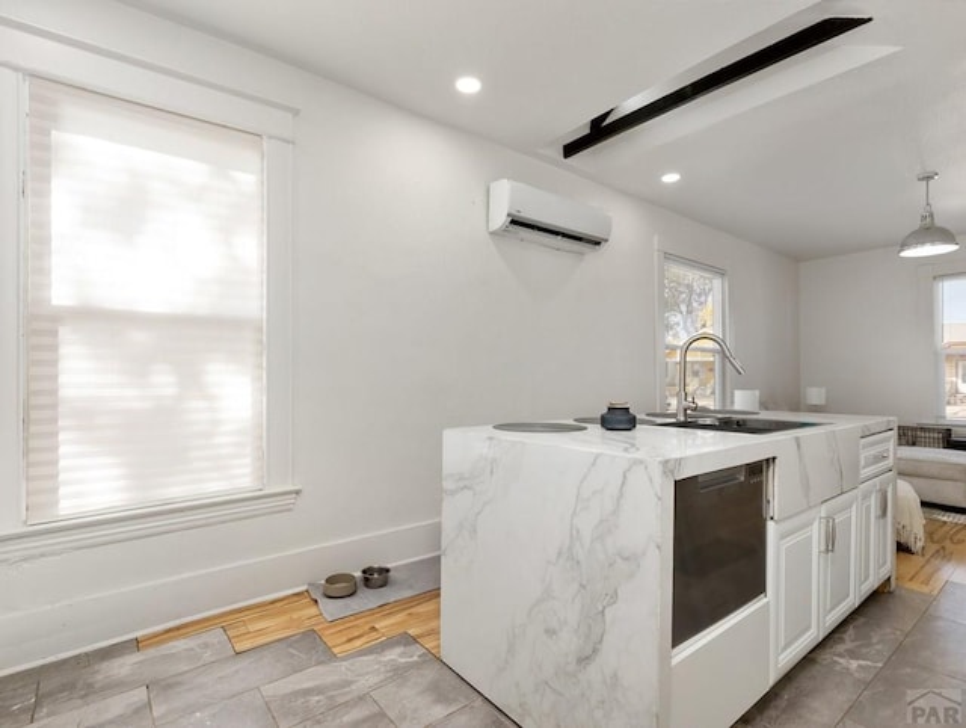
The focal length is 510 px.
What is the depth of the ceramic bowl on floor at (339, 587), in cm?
236.9
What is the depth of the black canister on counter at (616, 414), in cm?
188.3
